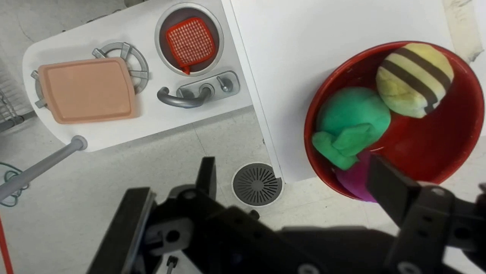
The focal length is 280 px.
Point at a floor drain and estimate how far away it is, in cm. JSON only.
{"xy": [257, 185], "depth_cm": 130.6}
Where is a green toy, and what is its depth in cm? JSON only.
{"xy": [354, 110], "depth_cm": 25.4}
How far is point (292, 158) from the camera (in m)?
0.34
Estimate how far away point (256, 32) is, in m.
0.29
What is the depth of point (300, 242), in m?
0.08
